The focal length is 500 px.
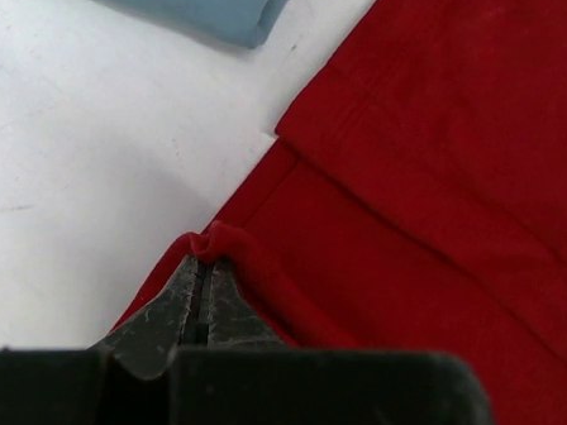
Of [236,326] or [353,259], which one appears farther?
[353,259]

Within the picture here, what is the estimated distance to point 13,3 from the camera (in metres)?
0.212

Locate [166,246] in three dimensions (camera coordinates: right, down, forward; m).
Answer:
(-0.051, 0.015, 0.213)

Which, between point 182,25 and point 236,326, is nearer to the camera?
point 236,326

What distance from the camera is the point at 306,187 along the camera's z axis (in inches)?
8.26

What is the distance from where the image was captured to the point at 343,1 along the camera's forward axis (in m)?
0.211

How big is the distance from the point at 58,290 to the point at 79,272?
0.042ft

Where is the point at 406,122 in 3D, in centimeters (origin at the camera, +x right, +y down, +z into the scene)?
(4.9, -3.7, 20.7)

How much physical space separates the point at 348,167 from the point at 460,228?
0.167 ft

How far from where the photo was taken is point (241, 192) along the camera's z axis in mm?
211

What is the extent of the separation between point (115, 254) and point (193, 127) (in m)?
0.066

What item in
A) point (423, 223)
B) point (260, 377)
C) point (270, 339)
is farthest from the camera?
point (423, 223)

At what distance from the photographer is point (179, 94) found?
0.212 m

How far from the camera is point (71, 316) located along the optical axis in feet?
0.701

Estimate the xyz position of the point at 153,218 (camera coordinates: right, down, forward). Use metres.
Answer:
(-0.057, 0.002, 0.213)

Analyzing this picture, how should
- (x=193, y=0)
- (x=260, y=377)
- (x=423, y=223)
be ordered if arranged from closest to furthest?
(x=260, y=377) → (x=193, y=0) → (x=423, y=223)

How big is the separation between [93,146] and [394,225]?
0.134m

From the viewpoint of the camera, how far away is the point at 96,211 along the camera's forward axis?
0.213 metres

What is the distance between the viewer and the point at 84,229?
0.699 feet

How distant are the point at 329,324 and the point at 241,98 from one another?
101 mm

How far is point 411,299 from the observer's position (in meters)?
0.211

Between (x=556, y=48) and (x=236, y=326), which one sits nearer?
(x=236, y=326)

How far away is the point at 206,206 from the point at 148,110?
49 millimetres
